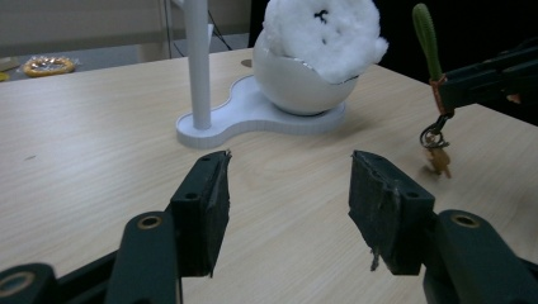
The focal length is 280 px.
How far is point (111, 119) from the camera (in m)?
0.324
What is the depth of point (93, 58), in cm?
199.8
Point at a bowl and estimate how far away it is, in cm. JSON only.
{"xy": [305, 81], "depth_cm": 29.6}
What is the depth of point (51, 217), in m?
0.209
